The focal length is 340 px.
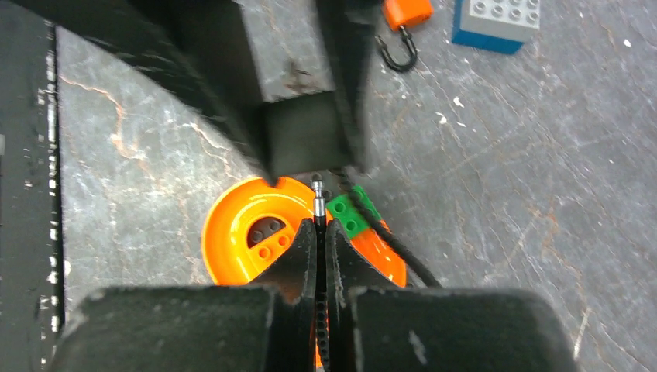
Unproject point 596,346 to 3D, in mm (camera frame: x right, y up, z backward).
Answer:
(221, -131, -273)

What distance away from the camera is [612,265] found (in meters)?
0.290

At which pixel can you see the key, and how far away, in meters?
(318, 196), 0.139 meters

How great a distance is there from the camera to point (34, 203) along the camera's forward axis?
0.264 m

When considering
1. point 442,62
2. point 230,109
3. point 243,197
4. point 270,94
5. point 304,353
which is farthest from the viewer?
point 442,62

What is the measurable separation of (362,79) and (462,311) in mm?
81

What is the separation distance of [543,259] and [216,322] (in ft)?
1.066

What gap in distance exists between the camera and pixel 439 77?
31.8 cm

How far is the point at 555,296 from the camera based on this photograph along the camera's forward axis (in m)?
0.279

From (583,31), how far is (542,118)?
115 mm

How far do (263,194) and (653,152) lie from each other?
368 mm

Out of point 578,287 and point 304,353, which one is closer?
point 304,353

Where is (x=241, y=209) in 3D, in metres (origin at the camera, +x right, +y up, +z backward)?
(-0.064, -0.017, -0.250)

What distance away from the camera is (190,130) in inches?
11.30

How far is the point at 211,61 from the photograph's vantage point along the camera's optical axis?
0.331 feet

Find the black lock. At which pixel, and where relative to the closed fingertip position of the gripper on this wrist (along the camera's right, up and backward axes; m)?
[302, 142], offset (-0.008, 0.034, 0.017)

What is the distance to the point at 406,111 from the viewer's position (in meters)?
0.307

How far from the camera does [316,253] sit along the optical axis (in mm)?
101

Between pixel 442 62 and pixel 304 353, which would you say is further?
pixel 442 62
